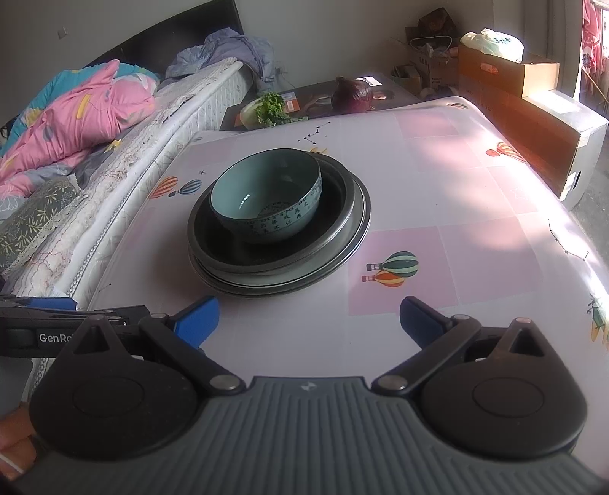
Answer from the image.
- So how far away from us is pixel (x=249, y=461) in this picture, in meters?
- 0.035 meters.
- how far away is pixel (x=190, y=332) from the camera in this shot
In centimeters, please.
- Its depth is about 10.0 centimeters.
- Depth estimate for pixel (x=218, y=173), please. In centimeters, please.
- About 46.4 centimeters from the camera.
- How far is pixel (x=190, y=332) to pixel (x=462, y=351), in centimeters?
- roughly 9.5 centimeters
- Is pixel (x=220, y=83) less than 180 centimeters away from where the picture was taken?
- yes
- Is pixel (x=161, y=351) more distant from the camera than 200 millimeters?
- no
